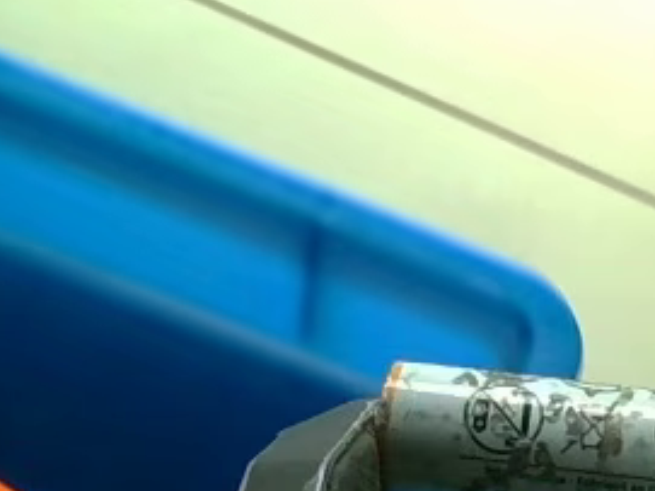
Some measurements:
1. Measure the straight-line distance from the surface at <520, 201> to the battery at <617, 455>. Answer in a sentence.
As the crow flies, the surface at <520, 201> to the battery at <617, 455> is 19.7 cm.
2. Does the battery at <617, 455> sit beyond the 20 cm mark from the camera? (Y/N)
N
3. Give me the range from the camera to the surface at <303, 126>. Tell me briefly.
The surface at <303, 126> sits 28.6 cm from the camera.
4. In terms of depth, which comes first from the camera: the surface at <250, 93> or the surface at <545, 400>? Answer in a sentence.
Of the surface at <250, 93> and the surface at <545, 400>, the one in front from the camera's view is the surface at <545, 400>.
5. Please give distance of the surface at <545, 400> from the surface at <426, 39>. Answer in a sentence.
Taking depth into account, the surface at <545, 400> and the surface at <426, 39> are 22.9 cm apart.
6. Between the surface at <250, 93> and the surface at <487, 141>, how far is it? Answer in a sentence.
Taking depth into account, the surface at <487, 141> and the surface at <250, 93> are 7.0 cm apart.
